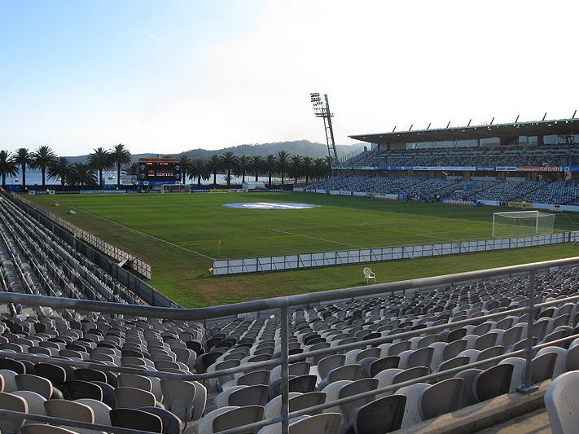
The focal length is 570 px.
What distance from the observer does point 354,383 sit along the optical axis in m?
4.74

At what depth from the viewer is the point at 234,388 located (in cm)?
521

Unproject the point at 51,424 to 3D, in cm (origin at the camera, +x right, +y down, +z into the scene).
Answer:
(-164, 144, 397)

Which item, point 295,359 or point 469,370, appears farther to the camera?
point 469,370

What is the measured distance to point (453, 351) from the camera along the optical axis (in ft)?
22.4

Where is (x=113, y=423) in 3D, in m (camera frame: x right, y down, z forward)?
(-1.21, 1.42, 3.97)

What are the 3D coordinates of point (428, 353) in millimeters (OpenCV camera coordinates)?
(1548, 1521, 6361)

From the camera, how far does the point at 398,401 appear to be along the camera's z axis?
13.9ft

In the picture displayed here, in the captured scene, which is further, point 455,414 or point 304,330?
point 304,330

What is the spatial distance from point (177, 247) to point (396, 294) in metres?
20.7

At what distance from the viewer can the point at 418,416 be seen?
4.57m

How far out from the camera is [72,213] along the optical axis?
215ft

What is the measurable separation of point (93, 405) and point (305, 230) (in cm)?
4611

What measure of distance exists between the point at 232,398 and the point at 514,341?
4.12 metres

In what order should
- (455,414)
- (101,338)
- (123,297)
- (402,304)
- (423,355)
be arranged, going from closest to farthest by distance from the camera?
(455,414) < (423,355) < (101,338) < (402,304) < (123,297)

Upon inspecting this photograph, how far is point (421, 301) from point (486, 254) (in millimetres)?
20290

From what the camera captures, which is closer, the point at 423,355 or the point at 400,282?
the point at 400,282

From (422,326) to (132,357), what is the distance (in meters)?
4.93

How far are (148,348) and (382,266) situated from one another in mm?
24484

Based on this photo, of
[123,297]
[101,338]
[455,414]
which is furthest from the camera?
[123,297]

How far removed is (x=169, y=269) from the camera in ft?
109

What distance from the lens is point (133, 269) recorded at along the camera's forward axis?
31.7m

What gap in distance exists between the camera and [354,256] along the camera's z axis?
113 ft
